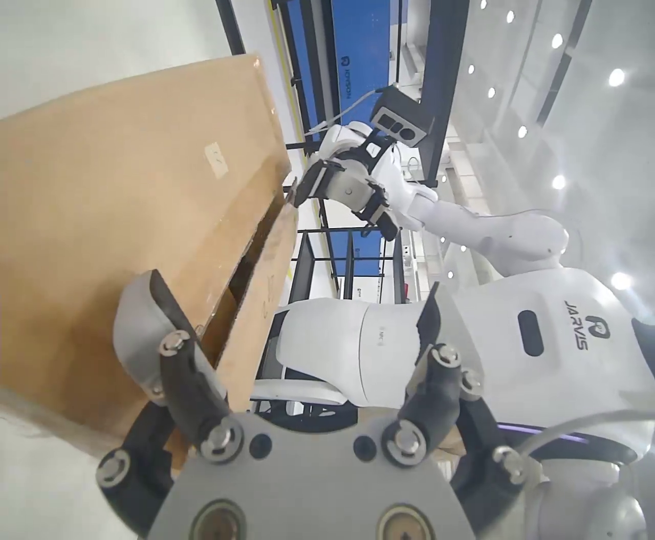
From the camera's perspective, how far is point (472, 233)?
20.81 inches

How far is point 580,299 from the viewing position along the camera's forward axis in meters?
0.32

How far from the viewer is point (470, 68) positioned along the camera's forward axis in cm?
419.2

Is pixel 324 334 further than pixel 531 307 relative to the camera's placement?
Yes

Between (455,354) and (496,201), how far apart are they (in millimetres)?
4790

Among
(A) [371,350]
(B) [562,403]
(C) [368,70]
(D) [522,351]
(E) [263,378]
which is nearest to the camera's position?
(B) [562,403]

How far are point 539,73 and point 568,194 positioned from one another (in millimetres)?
1764

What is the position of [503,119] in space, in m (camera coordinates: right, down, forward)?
(3.175, -2.575, 3.847)

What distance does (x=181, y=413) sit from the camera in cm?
6.4

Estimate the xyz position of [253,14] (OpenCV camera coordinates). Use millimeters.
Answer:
(-499, -2171, 1897)

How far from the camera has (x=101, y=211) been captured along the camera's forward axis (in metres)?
0.09

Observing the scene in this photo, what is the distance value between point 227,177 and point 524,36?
17.804 feet

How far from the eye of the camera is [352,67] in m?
2.36

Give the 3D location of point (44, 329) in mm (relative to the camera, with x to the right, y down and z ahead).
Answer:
(-85, 17, 71)

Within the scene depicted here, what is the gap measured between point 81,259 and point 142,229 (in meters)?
0.03

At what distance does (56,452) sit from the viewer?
195 millimetres

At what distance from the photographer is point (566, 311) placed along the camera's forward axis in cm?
31.6

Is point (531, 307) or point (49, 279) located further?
point (531, 307)

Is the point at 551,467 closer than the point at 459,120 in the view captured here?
Yes

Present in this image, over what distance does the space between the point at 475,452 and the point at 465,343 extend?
3.3 cm

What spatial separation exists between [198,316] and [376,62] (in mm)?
3082

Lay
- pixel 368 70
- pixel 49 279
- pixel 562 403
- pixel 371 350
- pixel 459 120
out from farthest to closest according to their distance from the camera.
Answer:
pixel 459 120, pixel 368 70, pixel 371 350, pixel 562 403, pixel 49 279

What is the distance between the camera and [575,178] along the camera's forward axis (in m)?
3.02
